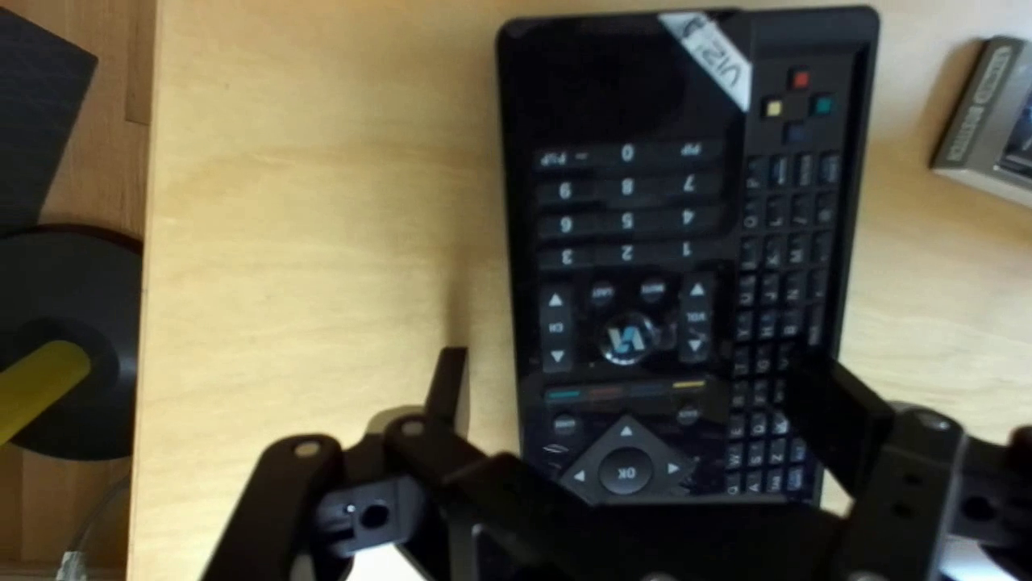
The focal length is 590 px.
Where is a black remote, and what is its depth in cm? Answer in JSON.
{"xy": [686, 114], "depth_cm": 13.0}
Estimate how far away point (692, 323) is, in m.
0.145
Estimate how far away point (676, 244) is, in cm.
13.9
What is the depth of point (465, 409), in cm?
14.4
